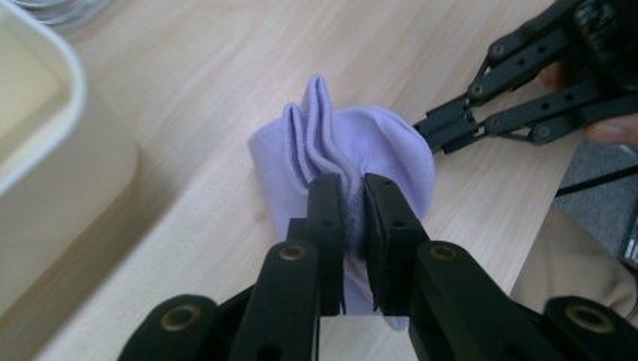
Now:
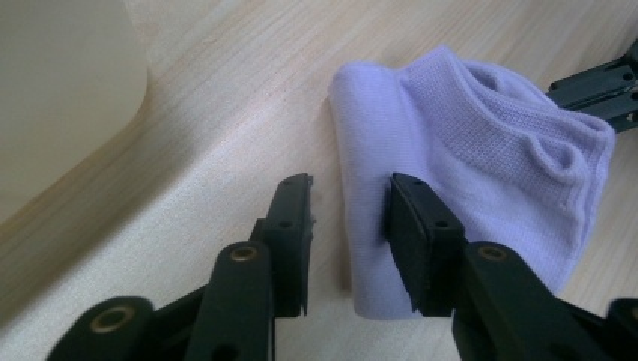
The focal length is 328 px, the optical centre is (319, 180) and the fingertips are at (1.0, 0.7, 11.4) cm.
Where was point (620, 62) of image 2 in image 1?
[464, 96]
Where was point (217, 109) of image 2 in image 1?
[186, 164]
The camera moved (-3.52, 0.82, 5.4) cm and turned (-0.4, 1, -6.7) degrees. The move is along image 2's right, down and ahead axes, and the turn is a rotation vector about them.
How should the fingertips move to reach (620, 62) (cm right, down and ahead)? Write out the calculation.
Same point in image 1: (464, 96)
Lens distortion: small
With the camera's turn undone = (464, 96) rotated by (0.4, -1, 6.7) degrees = (466, 111)
Shift in x = 466 - 620 = -154 px
Pixels from centre = 466 - 319 = 147 px
Depth = (focal length * move right - pixels from centre * move ahead) / shift = (328 * (-3.52) - 147 * 5.4) / (-154) = (-1154.56 - 793.8) / (-154) = -1948.36 / (-154) = 12.7 cm
Right of the camera ~ 11.8 cm
Down from the camera ~ -4.6 cm
Offset = (right, down, depth) - fingertips = (11.8, -4.6, 12.7) - (1.0, 0.7, 11.4) = (10.8, -5.3, 1.3) cm
Between the fingers? no
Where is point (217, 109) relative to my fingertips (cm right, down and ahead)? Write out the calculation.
Same point in image 1: (186, 164)
Lens distortion: small
With the camera's turn undone = (186, 164) rotated by (0.4, -1, 6.7) degrees = (182, 146)
Shift in y = 146 - 109 = 37 px
Pixels from centre = 146 - 180 = -34 px
Depth = (focal length * move down - pixels from centre * move ahead) / shift = (328 * 0.82 - (-34) * 5.4) / 37 = (268.96 - (-183.6)) / 37 = 452.56 / 37 = 12.2 cm
Right of the camera = (x - centre x) * depth / focal length = (217 - 319) * 12.2 / 328 = -3.8 cm
Down from the camera = (y - centre y) * depth / focal length = (109 - 180) * 12.2 / 328 = -2.6 cm
Offset = (right, down, depth) - fingertips = (-3.8, -2.6, 12.2) - (1.0, 0.7, 11.4) = (-4.8, -3.3, 0.8) cm
Between the fingers? no
